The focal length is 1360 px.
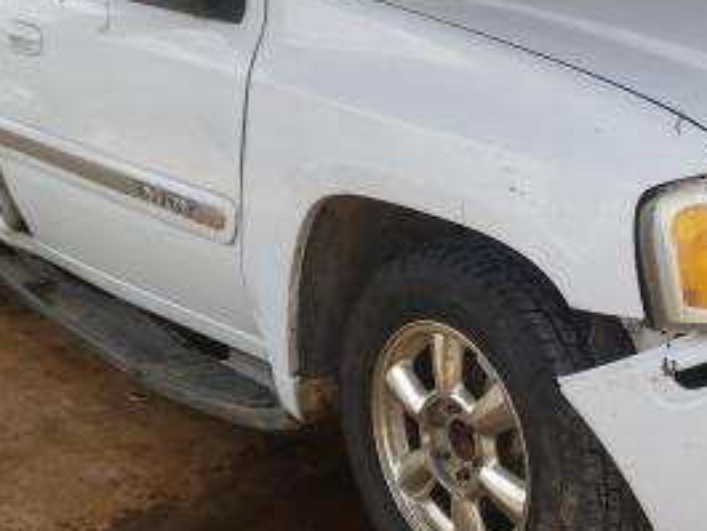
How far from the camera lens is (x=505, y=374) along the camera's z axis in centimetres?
253

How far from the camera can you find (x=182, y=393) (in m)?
3.35

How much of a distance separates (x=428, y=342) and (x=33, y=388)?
1.93 metres

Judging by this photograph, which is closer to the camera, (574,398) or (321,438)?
(574,398)

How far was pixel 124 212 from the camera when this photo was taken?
3.55 m

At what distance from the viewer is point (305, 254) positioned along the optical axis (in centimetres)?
297

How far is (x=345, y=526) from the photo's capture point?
3409 millimetres

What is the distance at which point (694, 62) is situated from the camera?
250 cm

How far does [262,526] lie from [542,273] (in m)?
1.28

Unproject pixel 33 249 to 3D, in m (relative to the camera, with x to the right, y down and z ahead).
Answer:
(-0.95, -0.05, 4.20)

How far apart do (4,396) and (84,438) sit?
45 centimetres

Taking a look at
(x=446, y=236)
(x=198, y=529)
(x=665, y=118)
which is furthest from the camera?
(x=198, y=529)

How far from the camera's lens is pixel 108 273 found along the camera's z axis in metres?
3.83

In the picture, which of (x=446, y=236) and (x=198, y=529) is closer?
(x=446, y=236)

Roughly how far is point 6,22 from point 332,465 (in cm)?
153

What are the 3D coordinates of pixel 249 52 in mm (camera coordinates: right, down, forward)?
(-225, -468, 3019)

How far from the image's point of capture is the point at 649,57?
2517mm

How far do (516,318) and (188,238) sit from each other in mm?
1103

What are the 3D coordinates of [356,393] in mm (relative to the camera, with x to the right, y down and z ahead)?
(8, 277, 2965)

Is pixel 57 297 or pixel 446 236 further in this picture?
pixel 57 297

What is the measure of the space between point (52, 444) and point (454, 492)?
5.06 ft

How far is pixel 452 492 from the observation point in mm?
2839

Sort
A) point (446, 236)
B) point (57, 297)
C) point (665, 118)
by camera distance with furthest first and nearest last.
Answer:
point (57, 297), point (446, 236), point (665, 118)
